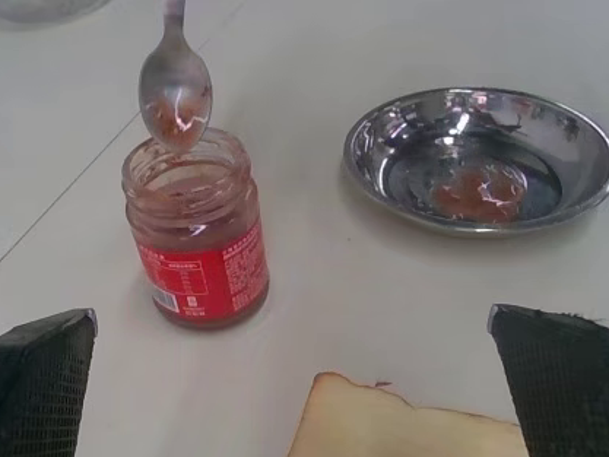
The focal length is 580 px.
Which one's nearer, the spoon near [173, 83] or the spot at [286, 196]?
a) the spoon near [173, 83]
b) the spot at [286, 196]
a) the spoon near [173, 83]
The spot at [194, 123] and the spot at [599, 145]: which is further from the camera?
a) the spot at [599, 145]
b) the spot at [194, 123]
a) the spot at [599, 145]
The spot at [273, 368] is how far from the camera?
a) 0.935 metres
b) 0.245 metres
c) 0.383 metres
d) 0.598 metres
b) 0.245 metres
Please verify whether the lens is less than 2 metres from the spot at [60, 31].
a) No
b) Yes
b) Yes
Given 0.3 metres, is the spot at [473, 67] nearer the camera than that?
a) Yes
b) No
b) No
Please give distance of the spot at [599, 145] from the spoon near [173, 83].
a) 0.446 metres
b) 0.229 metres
b) 0.229 metres
